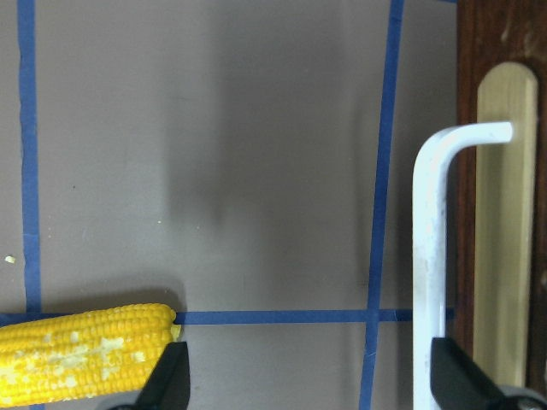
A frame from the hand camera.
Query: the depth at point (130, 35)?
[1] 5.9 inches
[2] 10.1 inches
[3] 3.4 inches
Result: [2]
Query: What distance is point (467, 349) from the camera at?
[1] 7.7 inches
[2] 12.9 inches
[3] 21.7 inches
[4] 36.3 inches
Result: [1]
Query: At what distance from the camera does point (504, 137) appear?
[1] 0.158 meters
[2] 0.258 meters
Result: [1]
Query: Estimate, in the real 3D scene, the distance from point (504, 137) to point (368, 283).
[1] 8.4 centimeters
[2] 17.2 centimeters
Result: [2]
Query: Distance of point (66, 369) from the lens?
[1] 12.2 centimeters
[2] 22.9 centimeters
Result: [2]
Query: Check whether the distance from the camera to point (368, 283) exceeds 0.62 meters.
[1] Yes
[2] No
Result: [2]
